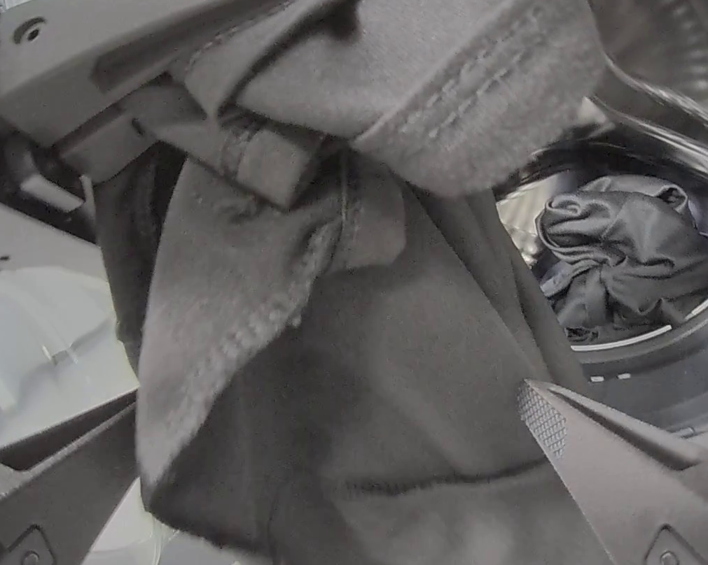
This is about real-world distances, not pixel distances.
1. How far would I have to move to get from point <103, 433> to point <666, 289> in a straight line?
Roughly 32.1 centimetres in a straight line.
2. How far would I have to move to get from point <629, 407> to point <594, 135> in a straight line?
Roughly 30.0 centimetres in a straight line.
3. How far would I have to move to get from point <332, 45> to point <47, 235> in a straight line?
Roughly 7.3 centimetres in a straight line.
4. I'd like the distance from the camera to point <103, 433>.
I'd estimate 6.9 centimetres.
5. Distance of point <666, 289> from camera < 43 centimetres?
Yes.
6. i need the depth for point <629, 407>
It's roughly 19.7 centimetres from the lens.
